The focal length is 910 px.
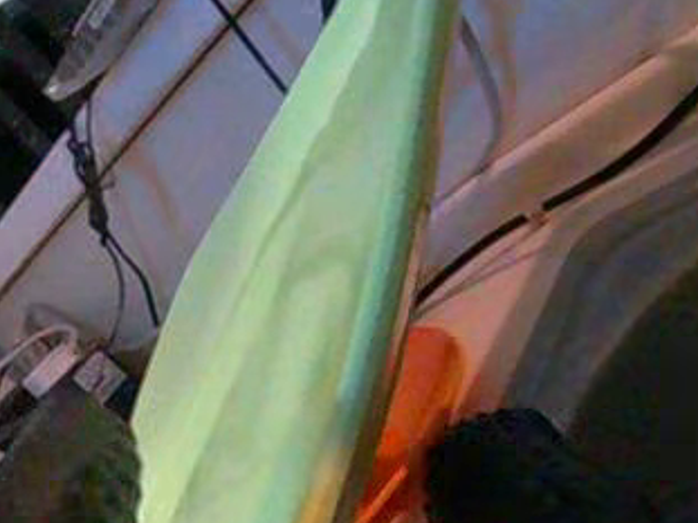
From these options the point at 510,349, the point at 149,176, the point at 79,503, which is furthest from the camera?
the point at 149,176

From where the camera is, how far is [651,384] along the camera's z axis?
1.143ft

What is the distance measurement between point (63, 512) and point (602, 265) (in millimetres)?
359

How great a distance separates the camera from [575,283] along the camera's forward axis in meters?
0.411

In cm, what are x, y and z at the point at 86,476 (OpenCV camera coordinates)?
(-2.4, 1.9, 7.7)

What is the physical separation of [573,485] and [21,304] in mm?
785

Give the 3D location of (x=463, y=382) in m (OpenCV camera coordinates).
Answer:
(0.051, 0.055, 0.411)

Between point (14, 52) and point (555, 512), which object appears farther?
point (14, 52)

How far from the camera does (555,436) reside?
0.093 m

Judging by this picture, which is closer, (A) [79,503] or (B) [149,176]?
(A) [79,503]

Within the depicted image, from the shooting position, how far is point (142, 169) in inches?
24.39

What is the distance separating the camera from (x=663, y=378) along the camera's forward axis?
35.0 centimetres

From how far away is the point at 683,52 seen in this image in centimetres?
43.9

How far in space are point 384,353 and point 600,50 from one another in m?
0.396

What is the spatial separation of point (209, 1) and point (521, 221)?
20.8 centimetres

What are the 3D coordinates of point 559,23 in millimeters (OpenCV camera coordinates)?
(97, -110, 449)

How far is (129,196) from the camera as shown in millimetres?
643

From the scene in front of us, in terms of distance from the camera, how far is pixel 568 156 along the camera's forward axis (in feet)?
1.585

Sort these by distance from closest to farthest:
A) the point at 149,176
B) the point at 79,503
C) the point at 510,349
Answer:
the point at 79,503 < the point at 510,349 < the point at 149,176

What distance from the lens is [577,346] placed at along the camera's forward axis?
37.0 centimetres

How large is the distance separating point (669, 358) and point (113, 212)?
43.3cm
